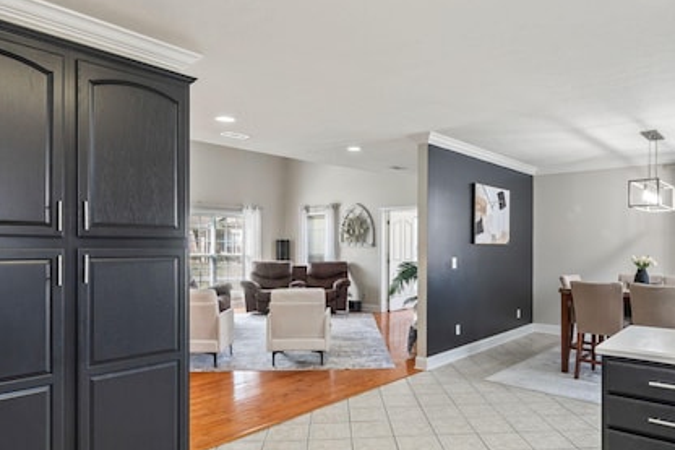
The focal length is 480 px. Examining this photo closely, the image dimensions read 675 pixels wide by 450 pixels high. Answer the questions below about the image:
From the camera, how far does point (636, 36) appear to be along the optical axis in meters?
2.45

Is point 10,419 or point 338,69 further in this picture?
point 338,69

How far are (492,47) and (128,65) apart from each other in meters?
1.93

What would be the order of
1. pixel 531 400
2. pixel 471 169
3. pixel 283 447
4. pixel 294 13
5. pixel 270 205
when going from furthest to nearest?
pixel 270 205 > pixel 471 169 > pixel 531 400 > pixel 283 447 > pixel 294 13

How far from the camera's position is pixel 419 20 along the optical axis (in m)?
2.36

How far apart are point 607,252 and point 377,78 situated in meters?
4.67

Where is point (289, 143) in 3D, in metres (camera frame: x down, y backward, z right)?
(-0.88, -5.36, -0.50)

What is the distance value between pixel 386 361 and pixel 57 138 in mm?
3964

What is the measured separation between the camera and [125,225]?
2.51 meters

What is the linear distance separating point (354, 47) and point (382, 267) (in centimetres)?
699

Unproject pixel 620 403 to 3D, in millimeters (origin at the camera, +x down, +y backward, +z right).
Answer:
(745, -1867, 1184)

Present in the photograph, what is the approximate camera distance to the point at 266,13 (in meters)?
2.37

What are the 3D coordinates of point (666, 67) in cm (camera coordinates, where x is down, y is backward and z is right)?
(-97, -285, 203)

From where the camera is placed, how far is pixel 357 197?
996 centimetres

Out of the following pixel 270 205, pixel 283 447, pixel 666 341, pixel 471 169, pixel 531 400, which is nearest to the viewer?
pixel 666 341

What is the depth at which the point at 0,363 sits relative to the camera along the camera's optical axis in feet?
6.95

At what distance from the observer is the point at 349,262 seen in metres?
9.94

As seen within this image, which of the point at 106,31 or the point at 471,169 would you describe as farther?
the point at 471,169

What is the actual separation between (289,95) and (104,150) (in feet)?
5.00

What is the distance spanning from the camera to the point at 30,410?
7.16ft

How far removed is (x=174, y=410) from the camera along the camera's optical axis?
266 cm

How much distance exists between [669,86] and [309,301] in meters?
3.70
